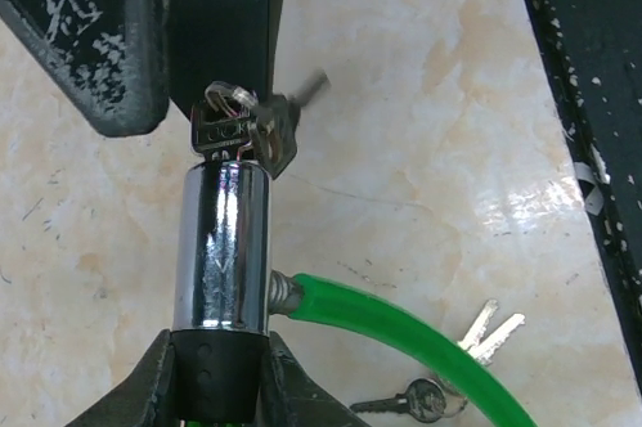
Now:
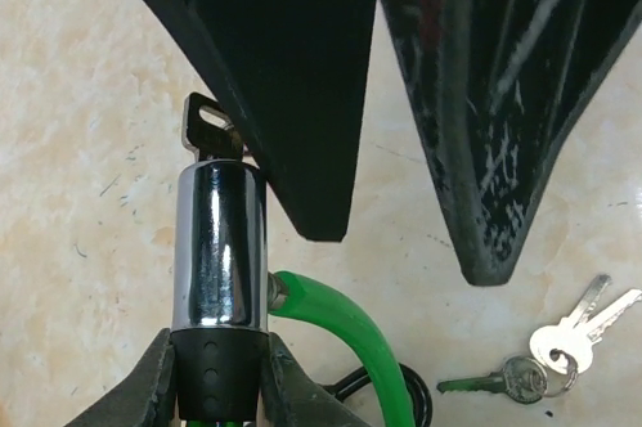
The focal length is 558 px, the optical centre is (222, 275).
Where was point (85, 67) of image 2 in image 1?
[4, 86]
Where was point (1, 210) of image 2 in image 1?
out of view
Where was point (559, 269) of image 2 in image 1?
[453, 295]
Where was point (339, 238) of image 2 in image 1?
moved
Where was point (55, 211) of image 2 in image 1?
out of view
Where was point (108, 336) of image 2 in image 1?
[35, 363]
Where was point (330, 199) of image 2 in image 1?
moved
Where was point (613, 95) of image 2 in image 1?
[497, 131]
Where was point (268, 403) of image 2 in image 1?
on the gripper
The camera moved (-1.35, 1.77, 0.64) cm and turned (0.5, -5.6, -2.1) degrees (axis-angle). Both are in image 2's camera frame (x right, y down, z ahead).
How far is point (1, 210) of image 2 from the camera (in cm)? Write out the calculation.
Match in image 1: out of view, so can't triangulate
Estimated depth ≈ 50.0 cm
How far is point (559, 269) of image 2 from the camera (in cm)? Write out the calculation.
Match in image 1: (453, 295)
Lens distortion: small
Without the rotation = (453, 295) rotated by (-0.5, 5.6, 2.1) degrees = (519, 311)
Disparity in y = 311 − 269 = 42 px
Pixels from centre = 311 − 275 = 36 px
Depth = (focal length × move down − pixels from centre × move ahead) / disparity = (558 × 1.77 − 36 × 0.64) / 42 = (987.66 − 23.04) / 42 = 964.62 / 42 = 23.0 cm
